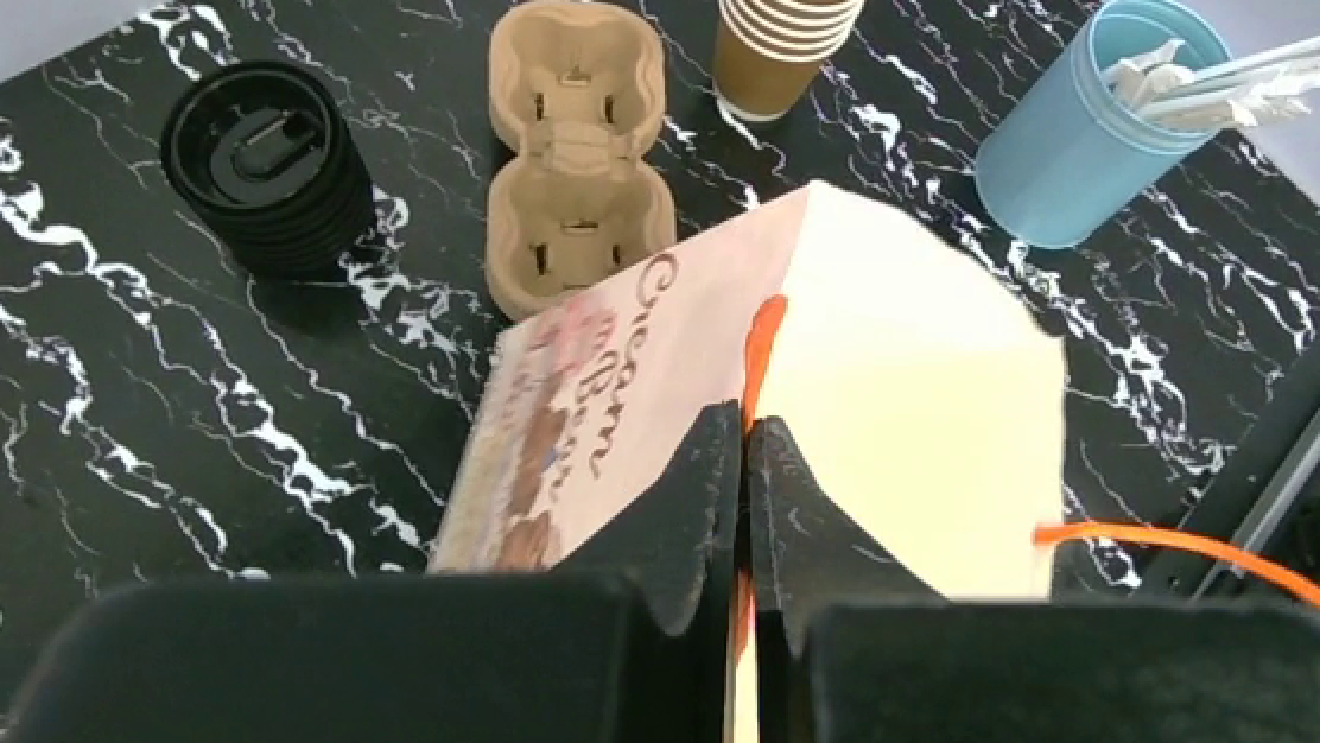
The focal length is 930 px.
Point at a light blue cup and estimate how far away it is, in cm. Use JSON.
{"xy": [1069, 160], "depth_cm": 59.8}
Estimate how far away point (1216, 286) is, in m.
0.71
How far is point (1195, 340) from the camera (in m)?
0.69
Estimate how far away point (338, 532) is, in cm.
50.2
